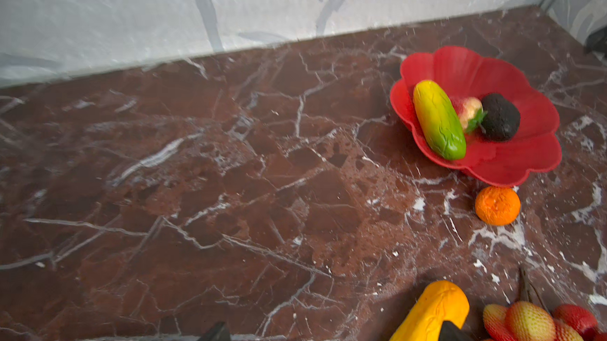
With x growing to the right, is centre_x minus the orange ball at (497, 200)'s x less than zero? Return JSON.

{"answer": "yes"}

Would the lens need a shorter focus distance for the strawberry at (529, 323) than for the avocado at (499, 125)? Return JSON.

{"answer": "yes"}

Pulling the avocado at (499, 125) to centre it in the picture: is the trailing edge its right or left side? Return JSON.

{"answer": "right"}

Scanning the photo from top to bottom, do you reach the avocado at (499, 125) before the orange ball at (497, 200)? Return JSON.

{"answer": "yes"}

